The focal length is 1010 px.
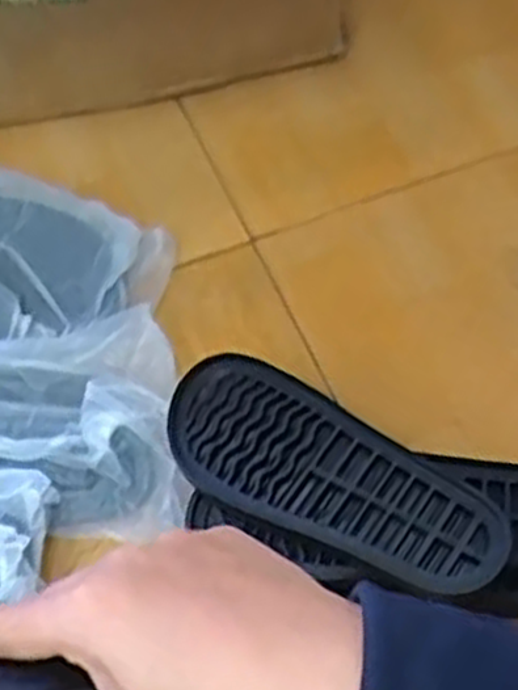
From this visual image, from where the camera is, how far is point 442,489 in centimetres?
66.6

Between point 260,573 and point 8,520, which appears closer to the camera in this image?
point 260,573

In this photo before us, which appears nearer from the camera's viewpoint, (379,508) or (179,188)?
(379,508)

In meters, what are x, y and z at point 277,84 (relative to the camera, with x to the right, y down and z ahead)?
(0.019, -0.243, 0.998)

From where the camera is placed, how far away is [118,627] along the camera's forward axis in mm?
303

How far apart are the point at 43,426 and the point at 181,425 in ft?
0.348

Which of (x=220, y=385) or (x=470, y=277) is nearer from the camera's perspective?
(x=220, y=385)

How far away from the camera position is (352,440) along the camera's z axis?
0.693 meters

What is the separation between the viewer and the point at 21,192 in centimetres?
91.8

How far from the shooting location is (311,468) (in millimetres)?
700

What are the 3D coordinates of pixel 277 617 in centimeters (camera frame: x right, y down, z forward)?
(0.5, 8.3, 29.9)

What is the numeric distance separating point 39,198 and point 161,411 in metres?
0.256

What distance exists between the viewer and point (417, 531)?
64.8cm

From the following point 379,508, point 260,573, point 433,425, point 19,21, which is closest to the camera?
point 260,573

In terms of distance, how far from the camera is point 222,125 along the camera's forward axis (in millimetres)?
982

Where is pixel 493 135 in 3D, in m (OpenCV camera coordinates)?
(0.229, -0.201, 1.001)

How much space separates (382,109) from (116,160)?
258 mm

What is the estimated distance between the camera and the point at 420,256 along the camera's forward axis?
35.11 inches

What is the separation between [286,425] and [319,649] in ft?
1.399

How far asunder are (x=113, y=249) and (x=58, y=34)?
0.231 metres

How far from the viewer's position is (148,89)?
1.064m

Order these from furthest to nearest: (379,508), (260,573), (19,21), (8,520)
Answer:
(19,21)
(8,520)
(379,508)
(260,573)

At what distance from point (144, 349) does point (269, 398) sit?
0.131m
